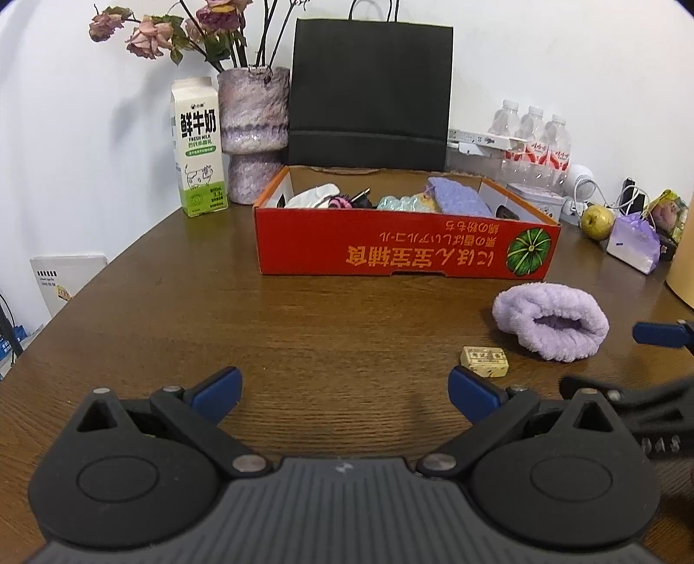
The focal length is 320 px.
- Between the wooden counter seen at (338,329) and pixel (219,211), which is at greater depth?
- Pixel (219,211)
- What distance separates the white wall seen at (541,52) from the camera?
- 439 mm
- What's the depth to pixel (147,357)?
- 211 mm
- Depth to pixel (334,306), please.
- 278 mm
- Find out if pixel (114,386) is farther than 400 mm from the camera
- No
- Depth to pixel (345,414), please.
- 183 mm
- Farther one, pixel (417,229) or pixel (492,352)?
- Pixel (417,229)
